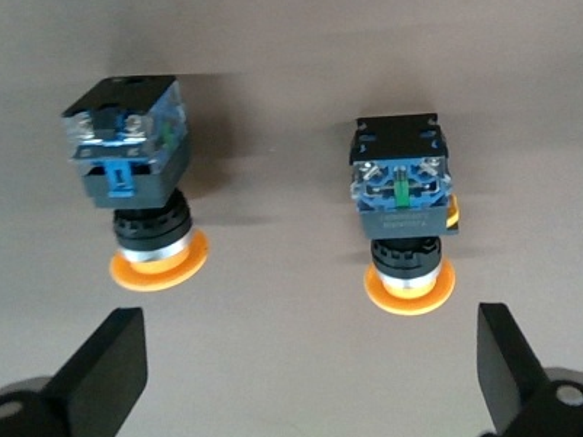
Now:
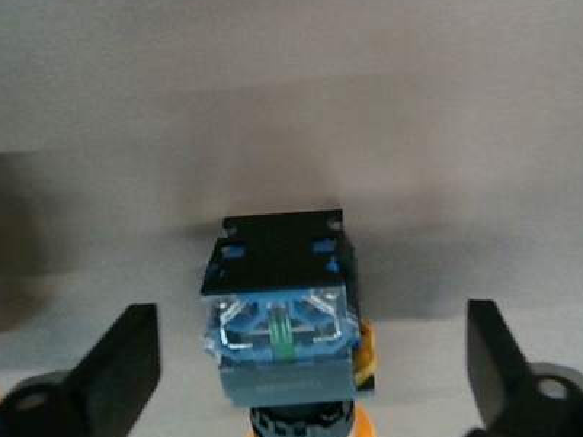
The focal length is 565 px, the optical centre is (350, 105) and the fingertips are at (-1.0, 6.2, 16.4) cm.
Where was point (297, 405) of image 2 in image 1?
[407, 239]
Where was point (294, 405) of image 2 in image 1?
[405, 239]
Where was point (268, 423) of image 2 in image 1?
[387, 252]
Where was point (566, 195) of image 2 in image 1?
out of view
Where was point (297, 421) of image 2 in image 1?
[406, 250]
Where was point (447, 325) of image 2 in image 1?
[504, 199]
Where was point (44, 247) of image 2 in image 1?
[236, 138]
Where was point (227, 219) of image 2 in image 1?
[359, 119]
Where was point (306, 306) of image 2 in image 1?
[418, 170]
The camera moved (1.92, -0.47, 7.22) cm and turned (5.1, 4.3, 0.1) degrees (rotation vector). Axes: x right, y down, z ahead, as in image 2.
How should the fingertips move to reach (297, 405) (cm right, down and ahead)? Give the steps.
Match in image 1: (407, 239)
Lens distortion: small
Without the rotation = (407, 239) rotated by (-5.1, -4.3, -0.1) degrees = (366, 293)
Shift in y = 293 - 405 = -112 px
Pixels from centre = 293 - 105 = 188 px
Depth = (focal length × move down - pixels from centre × move ahead) / shift = (565 × (-0.47) - 188 × 7.22) / (-112) = (-265.55 - 1357.36) / (-112) = -1622.91 / (-112) = 14.5 cm
Right of the camera = (x - centre x) × depth / focal length = (297 - 350) × 14.5 / 565 = -1.4 cm
Down from the camera = (y - centre y) × depth / focal length = (405 - 105) × 14.5 / 565 = 7.7 cm
Offset = (right, down, depth) - fingertips = (-1.4, 7.7, 14.5) - (-1.0, 6.2, 16.4) = (-0.4, 1.5, -1.9) cm
Would the fingertips close on that exact spot? maybe
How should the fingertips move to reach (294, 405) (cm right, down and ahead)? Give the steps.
Match in image 1: (405, 239)
Lens distortion: small
Without the rotation = (405, 239) rotated by (-5.1, -4.3, -0.1) degrees = (364, 293)
Shift in y = 293 - 405 = -112 px
Pixels from centre = 293 - 105 = 188 px
Depth = (focal length × move down - pixels from centre × move ahead) / shift = (565 × (-0.47) - 188 × 7.22) / (-112) = (-265.55 - 1357.36) / (-112) = -1622.91 / (-112) = 14.5 cm
Right of the camera ≈ -1.5 cm
Down from the camera ≈ 7.8 cm
Offset = (right, down, depth) - fingertips = (-1.5, 7.8, 14.5) - (-1.0, 6.2, 16.4) = (-0.5, 1.6, -1.9) cm
Would the fingertips close on that exact spot? maybe
